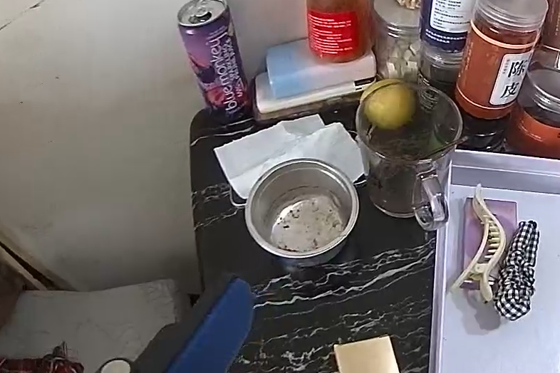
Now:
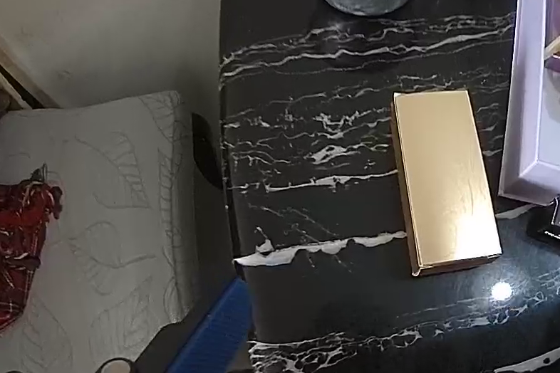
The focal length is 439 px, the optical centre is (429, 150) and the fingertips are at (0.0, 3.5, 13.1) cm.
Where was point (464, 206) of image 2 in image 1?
out of view
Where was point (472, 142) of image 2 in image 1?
out of view
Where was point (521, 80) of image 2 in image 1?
[436, 311]
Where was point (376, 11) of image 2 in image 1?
[318, 263]
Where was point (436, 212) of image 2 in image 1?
out of view
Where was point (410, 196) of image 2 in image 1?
out of view
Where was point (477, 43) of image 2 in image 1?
[403, 275]
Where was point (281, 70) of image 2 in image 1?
[252, 315]
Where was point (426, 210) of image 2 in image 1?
out of view
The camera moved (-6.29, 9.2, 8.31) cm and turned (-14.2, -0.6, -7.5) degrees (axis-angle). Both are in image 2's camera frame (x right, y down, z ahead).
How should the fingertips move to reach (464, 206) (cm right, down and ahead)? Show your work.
In image 1: out of view, so can't triangulate
Depth by eye ~ 23.0 cm
Right of the camera = (x - centre x) * depth / focal length = (464 - 429) * 23.0 / 439 = 1.8 cm
Down from the camera = (y - centre y) * depth / focal length = (206 - 150) * 23.0 / 439 = 2.9 cm
From the fingertips = (right, down, depth) - fingertips = (1.8, 2.9, 23.0) - (0.0, 3.5, 13.1) = (1.8, -0.6, 9.9) cm
Is that point where the fingertips would close? no
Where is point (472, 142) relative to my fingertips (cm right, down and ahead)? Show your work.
In image 1: out of view, so can't triangulate
Depth by eye ~ 24.4 cm
Right of the camera = (x - centre x) * depth / focal length = (472 - 429) * 24.4 / 439 = 2.4 cm
Down from the camera = (y - centre y) * depth / focal length = (142 - 150) * 24.4 / 439 = -0.4 cm
From the fingertips = (right, down, depth) - fingertips = (2.4, -0.4, 24.4) - (0.0, 3.5, 13.1) = (2.4, -3.9, 11.3) cm
Is that point where the fingertips would close? no
